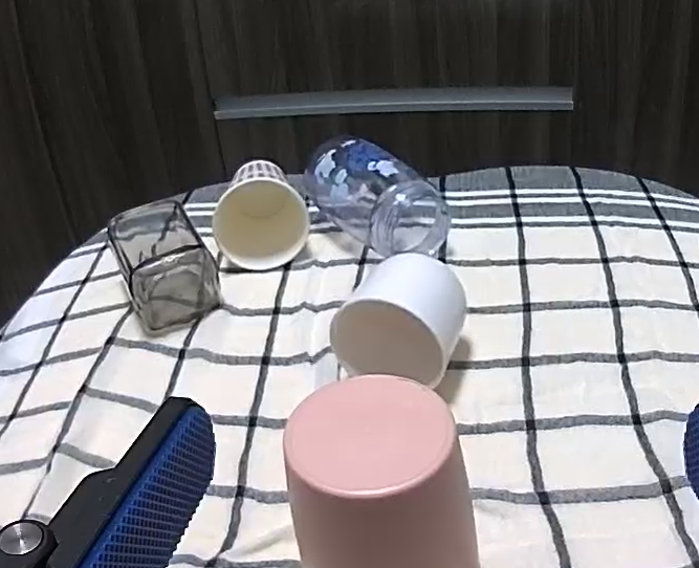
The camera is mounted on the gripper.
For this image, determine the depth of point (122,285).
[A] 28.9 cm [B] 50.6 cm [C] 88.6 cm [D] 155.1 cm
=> [B]
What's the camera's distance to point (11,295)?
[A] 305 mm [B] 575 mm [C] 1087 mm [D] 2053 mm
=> [C]
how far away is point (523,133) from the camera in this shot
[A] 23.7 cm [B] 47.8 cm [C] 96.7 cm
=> [C]
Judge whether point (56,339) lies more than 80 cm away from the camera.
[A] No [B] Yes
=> [A]
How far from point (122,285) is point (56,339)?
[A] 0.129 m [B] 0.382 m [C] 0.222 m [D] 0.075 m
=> [D]
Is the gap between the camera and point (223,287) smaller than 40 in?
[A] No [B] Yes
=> [B]
